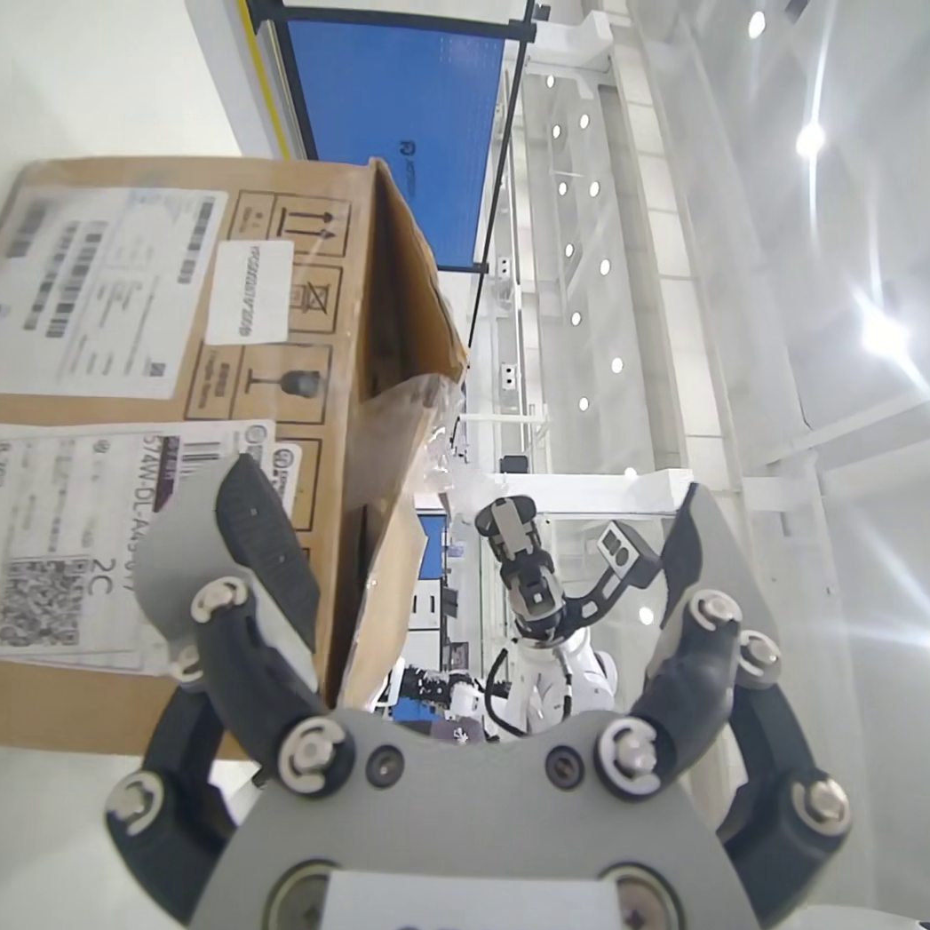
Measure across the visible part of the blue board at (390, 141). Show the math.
True size ≈ 91.6 cm
Endpoints: (312, 131), (487, 154)
Apparent size = √((487 - 312)² + (154 - 131)²) = 177 px
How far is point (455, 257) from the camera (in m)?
2.929
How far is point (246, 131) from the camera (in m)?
1.665
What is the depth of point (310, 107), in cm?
200.6
